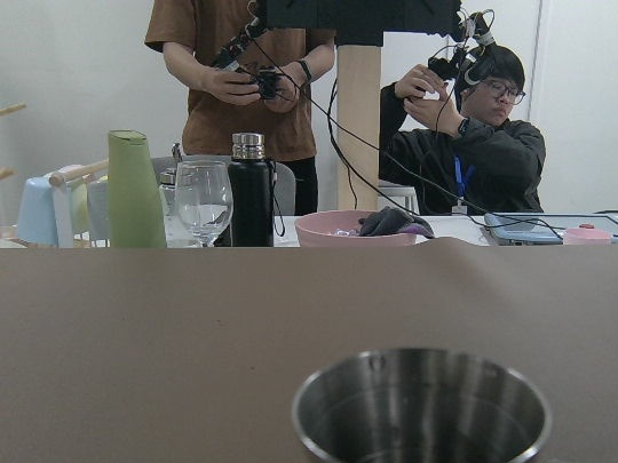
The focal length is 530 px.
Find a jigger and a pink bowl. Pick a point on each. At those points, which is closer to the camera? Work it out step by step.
Jigger: pixel (424, 439), depth ≈ 14.9 cm
Pink bowl: pixel (316, 234), depth ≈ 77.1 cm
Depths: 14.9 < 77.1
Closer to the camera: jigger
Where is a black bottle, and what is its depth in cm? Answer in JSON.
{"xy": [250, 170], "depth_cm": 83.7}
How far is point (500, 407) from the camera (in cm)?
14.6
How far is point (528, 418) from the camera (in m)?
0.144
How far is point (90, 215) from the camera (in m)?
0.767
